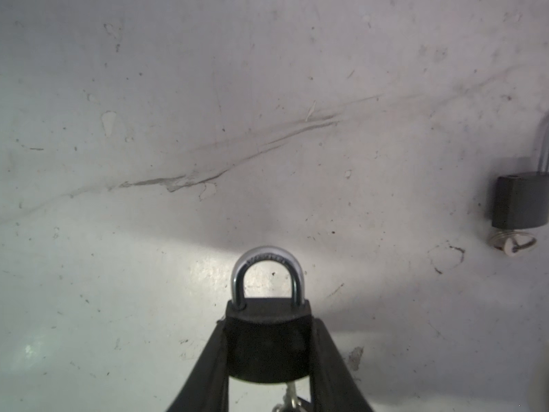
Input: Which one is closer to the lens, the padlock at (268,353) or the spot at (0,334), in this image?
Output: padlock at (268,353)
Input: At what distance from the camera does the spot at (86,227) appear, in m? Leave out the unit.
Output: 0.120
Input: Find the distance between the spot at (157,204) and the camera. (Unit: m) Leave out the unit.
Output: 0.121
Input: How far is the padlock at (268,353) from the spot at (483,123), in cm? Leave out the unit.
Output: 15.6
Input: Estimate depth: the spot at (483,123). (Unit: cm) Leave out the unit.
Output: 13.0
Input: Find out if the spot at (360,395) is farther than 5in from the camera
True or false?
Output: false
